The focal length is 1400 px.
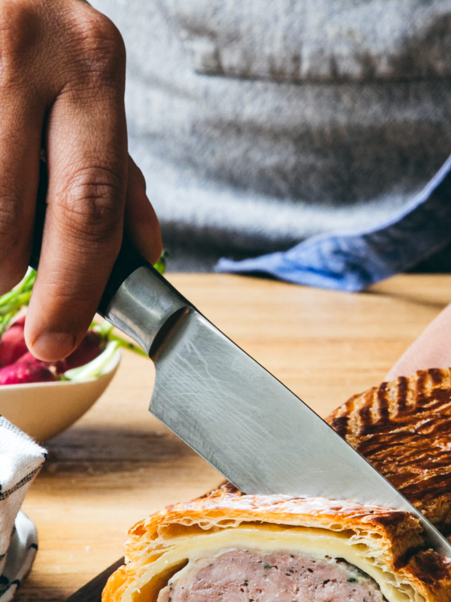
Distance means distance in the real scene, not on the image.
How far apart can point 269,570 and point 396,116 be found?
6.06ft

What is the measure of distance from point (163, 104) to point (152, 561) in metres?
1.98

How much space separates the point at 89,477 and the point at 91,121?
0.98m

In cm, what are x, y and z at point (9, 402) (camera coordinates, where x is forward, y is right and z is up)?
(249, -38, -18)

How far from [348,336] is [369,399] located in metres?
1.07

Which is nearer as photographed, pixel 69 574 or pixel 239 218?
pixel 69 574

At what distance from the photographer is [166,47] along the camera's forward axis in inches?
142

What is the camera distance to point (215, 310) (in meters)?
3.41

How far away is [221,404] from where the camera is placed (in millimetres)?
1920

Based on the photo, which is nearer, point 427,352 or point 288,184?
point 427,352

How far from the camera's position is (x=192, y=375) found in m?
1.92

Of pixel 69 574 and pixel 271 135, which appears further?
pixel 271 135

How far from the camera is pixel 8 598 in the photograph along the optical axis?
1.99m

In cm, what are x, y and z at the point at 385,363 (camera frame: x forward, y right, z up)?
(307, 35, -14)

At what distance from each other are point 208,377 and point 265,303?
1.59 m

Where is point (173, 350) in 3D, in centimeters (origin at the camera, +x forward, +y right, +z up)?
(192, -7, -7)

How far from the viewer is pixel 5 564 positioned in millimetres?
2049

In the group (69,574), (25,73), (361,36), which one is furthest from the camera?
(361,36)

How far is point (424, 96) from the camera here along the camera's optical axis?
3.43 m

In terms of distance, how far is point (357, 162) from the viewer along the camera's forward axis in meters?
3.51

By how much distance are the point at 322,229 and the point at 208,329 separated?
1.73 m

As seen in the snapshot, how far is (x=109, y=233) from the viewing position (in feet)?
5.83

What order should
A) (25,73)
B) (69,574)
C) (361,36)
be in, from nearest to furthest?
1. (25,73)
2. (69,574)
3. (361,36)
